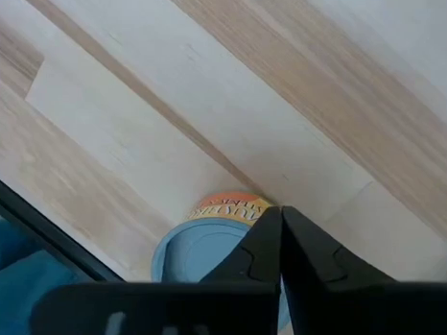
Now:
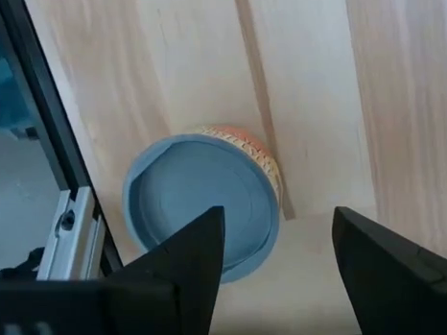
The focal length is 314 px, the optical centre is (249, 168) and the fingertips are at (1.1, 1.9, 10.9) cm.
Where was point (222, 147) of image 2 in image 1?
[201, 224]
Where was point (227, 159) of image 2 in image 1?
[214, 229]
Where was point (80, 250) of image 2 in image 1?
out of view
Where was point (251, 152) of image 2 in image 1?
[228, 210]
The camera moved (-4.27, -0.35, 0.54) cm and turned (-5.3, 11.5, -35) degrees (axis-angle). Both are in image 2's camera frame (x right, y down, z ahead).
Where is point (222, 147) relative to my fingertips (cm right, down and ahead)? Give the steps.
Match in image 1: (201, 224)
Lens distortion: small
With the camera's turn undone = (201, 224) rotated by (5.3, -11.5, 35) degrees = (122, 140)
Disparity in x = 122 − 222 = -100 px
Pixels from centre = 122 − 249 = -127 px
Depth = (focal length × move right − pixels from centre × move ahead) / disparity = (314 × (-4.27) − (-127) × 0.54) / (-100) = (-1340.78 − (-68.58)) / (-100) = -1272.2 / (-100) = 12.7 cm
Right of the camera = (x − centre x) × depth / focal length = (222 − 249) × 12.7 / 314 = -1.1 cm
Down from the camera = (y − centre y) × depth / focal length = (147 − 168) × 12.7 / 314 = -0.8 cm
From the fingertips = (right, down, depth) − fingertips = (-1.1, -0.8, 12.7) − (1.1, 1.9, 10.9) = (-2.2, -2.7, 1.8) cm
Between the fingers? no
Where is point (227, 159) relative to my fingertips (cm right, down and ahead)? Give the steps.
Match in image 1: (214, 229)
Lens distortion: small
With the camera's turn undone = (214, 229) rotated by (5.3, -11.5, 35) degrees = (131, 152)
Disparity in x = 131 − 227 = -96 px
Pixels from centre = 131 − 249 = -118 px
Depth = (focal length × move right − pixels from centre × move ahead) / disparity = (314 × (-4.27) − (-118) × 0.54) / (-96) = (-1340.78 − (-63.72)) / (-96) = -1277.06 / (-96) = 13.3 cm
Right of the camera = (x − centre x) × depth / focal length = (227 − 249) × 13.3 / 314 = -0.9 cm
Down from the camera = (y − centre y) × depth / focal length = (159 − 168) × 13.3 / 314 = -0.4 cm
From the fingertips = (right, down, depth) − fingertips = (-0.9, -0.4, 13.3) − (1.1, 1.9, 10.9) = (-2.0, -2.3, 2.4) cm
Between the fingers? no
